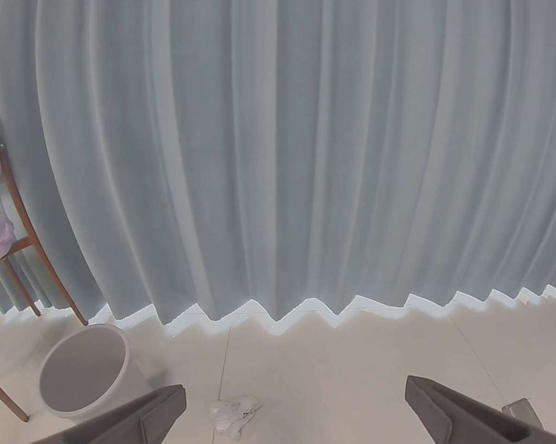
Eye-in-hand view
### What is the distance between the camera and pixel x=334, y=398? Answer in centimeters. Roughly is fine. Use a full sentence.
Pixel x=334, y=398 sits 49 cm from the camera.

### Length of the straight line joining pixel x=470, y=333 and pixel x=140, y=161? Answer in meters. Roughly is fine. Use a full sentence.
The Euclidean distance from pixel x=470, y=333 to pixel x=140, y=161 measures 1.12 m.

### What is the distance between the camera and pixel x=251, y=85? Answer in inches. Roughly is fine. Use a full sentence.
The depth of pixel x=251, y=85 is 19 in.

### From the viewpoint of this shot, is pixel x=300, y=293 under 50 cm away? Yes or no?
no

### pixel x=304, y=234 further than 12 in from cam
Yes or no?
yes

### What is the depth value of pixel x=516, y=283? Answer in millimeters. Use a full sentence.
The estimated depth of pixel x=516, y=283 from the camera is 641 mm.

